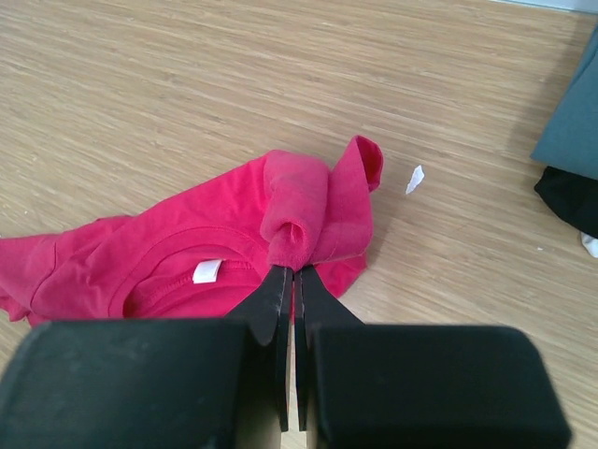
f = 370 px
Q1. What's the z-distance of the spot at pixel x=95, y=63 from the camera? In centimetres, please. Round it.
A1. 47 centimetres.

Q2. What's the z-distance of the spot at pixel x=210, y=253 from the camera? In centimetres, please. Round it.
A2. 37 centimetres.

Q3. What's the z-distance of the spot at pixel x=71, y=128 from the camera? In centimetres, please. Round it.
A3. 47 centimetres.

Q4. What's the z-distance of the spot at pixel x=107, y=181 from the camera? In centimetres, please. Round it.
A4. 44 centimetres.

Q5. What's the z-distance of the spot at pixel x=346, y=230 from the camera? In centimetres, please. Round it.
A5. 16 centimetres.

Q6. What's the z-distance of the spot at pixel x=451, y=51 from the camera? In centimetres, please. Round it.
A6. 35 centimetres.

